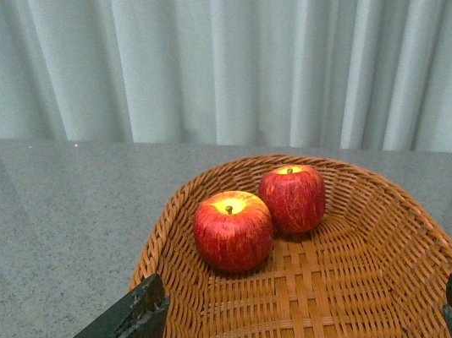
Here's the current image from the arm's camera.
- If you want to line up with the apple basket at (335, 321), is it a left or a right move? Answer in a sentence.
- With respect to the fingers, the apple basket is located on the right.
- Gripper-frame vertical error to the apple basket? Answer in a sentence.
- In the wrist view, the vertical jog that puts the tool tip in line with the apple basket is 0.141 metres down.
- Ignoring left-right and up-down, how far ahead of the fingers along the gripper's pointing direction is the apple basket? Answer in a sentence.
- The forward distance from the fingertips along the approach axis to the apple basket is 0.107 metres.
